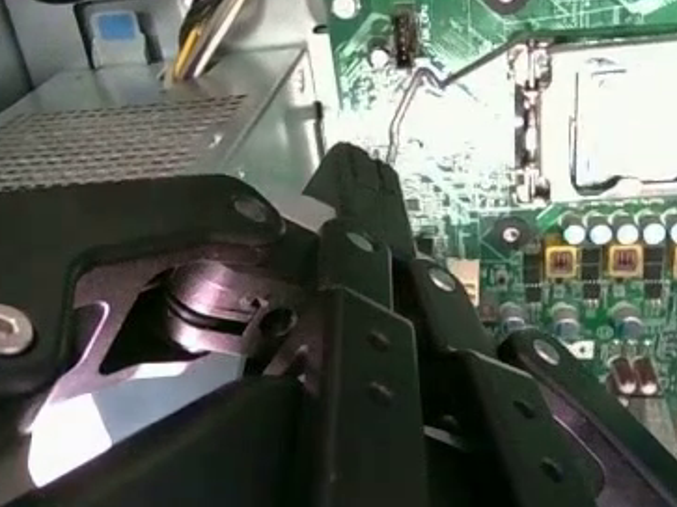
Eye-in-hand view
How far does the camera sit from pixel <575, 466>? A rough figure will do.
0.09m.
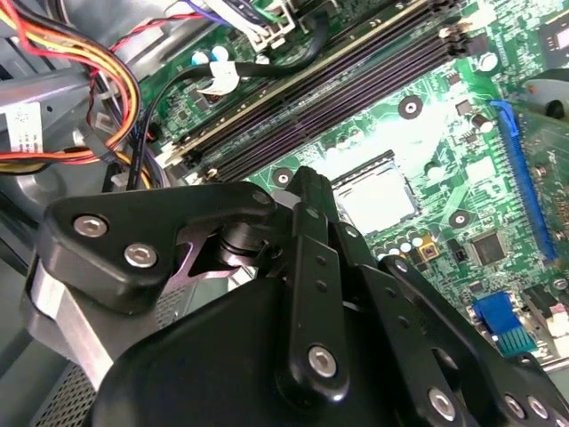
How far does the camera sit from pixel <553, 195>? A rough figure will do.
0.17m.
